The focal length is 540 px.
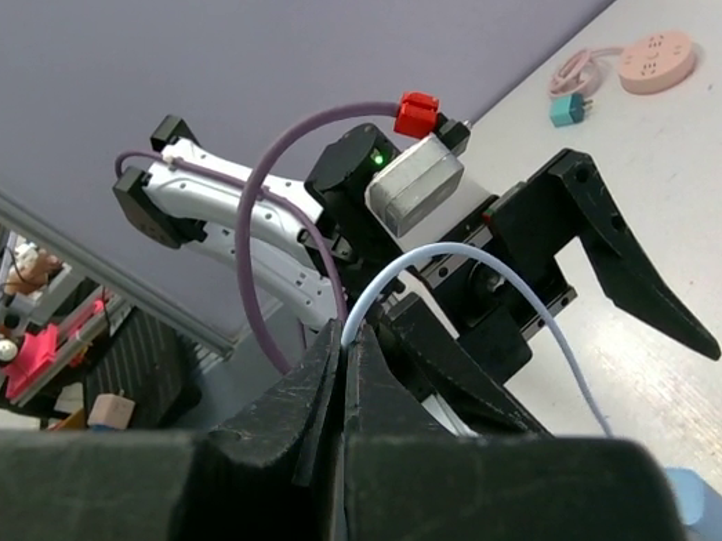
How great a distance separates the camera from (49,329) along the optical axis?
1.485 metres

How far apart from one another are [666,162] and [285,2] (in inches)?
22.06

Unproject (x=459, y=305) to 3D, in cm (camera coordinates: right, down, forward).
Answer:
(5.5, 2.0, 30.4)

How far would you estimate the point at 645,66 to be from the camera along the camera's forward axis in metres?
0.777

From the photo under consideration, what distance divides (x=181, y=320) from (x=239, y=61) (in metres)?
0.445

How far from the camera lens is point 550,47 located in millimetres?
965

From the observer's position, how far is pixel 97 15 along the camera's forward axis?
2.216ft

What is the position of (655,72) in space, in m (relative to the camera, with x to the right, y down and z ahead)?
(0.421, -0.284, 0.761)

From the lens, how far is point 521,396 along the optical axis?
0.641 m

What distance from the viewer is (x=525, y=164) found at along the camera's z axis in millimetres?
845

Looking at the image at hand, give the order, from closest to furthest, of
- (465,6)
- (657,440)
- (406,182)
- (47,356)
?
(406,182), (657,440), (465,6), (47,356)

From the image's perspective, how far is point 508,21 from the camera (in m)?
0.908

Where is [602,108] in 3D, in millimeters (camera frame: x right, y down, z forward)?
(367, -247, 812)

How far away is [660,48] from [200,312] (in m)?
0.849

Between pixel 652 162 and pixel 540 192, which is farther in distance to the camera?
pixel 652 162

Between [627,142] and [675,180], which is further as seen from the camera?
[627,142]

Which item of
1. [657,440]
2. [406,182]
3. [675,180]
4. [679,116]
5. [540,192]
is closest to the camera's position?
[406,182]

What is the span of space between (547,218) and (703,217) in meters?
0.445

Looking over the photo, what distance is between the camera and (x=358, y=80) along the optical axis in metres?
0.861

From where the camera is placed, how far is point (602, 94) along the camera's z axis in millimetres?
828

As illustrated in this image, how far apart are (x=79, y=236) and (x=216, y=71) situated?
32.4 centimetres

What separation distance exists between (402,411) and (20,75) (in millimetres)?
784

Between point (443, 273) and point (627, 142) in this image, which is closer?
point (443, 273)
